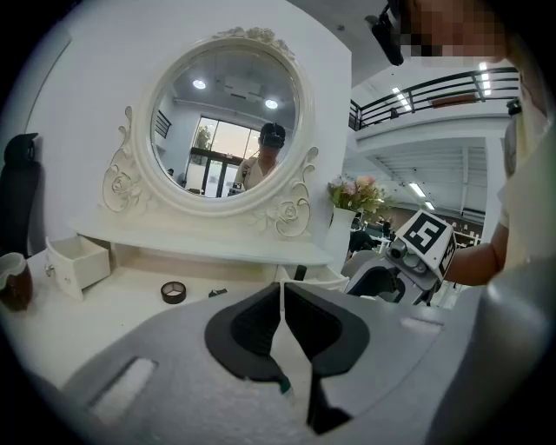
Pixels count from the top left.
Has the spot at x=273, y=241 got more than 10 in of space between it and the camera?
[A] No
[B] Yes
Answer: [B] Yes
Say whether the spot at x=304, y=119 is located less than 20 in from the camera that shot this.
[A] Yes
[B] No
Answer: [A] Yes
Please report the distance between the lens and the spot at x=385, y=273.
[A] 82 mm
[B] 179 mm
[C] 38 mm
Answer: [B] 179 mm
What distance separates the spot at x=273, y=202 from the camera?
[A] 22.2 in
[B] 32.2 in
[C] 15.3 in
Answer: [C] 15.3 in
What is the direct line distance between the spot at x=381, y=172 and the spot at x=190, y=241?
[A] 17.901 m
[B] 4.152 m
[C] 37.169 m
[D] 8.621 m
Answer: [B] 4.152 m
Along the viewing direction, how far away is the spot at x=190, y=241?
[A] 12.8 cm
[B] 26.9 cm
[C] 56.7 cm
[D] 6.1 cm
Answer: [B] 26.9 cm
